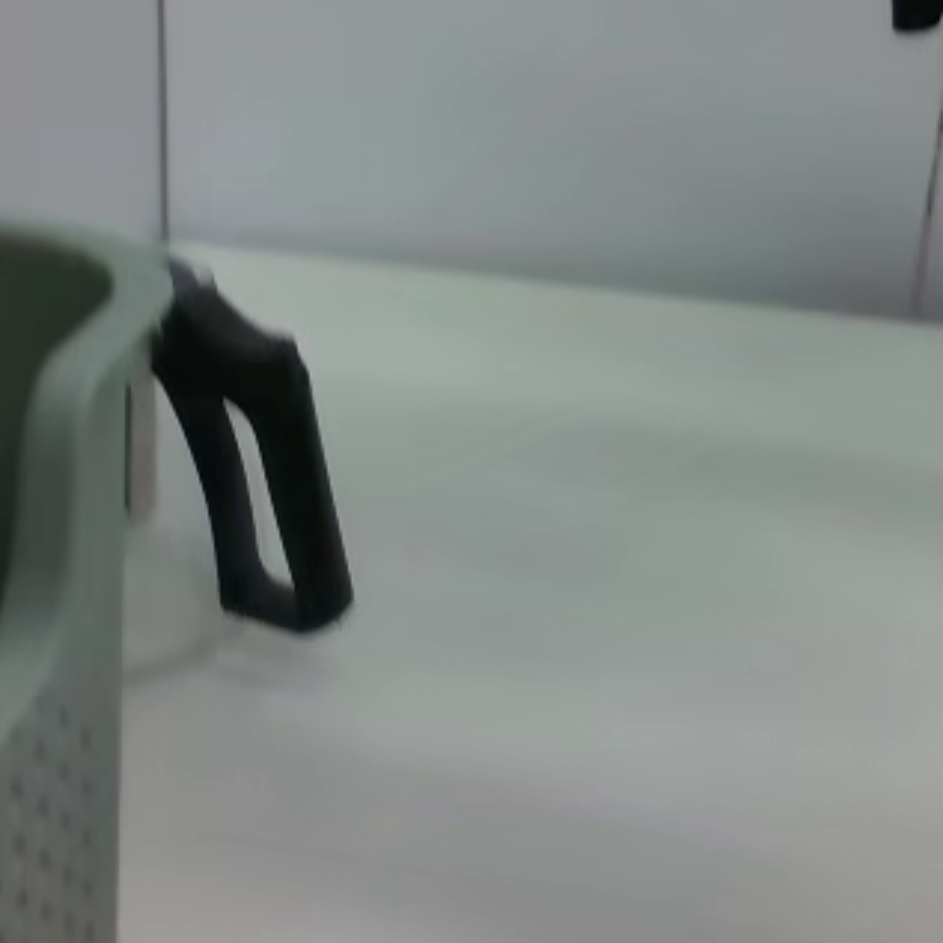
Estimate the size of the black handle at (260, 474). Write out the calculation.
True size ≈ 10.8 cm
Edge pixels: (205, 282), (307, 633)
Size in the image = √((307 - 205)² + (633 - 282)²) = 366 px
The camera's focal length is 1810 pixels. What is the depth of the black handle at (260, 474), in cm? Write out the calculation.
Depth = focal length · true size / size in the image = 1810 · 10.8 / 366 = 53.4 cm
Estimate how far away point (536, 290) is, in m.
0.895
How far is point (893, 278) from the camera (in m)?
0.889
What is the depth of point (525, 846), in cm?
47.7
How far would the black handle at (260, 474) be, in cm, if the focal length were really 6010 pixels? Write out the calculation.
Depth = focal length · true size / size in the image = 6010 · 10.8 / 366 = 177.3 cm
